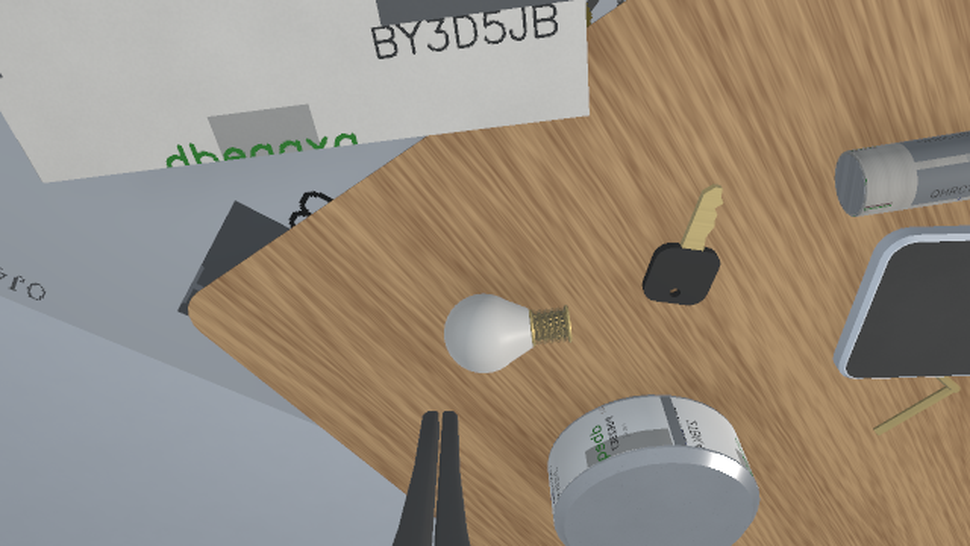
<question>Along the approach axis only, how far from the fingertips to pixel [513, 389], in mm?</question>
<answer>Approximately 97 millimeters</answer>
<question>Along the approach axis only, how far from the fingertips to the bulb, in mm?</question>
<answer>Approximately 73 millimeters</answer>
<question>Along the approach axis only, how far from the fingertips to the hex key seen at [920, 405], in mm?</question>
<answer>Approximately 96 millimeters</answer>
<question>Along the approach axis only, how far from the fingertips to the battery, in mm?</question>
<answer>Approximately 78 millimeters</answer>
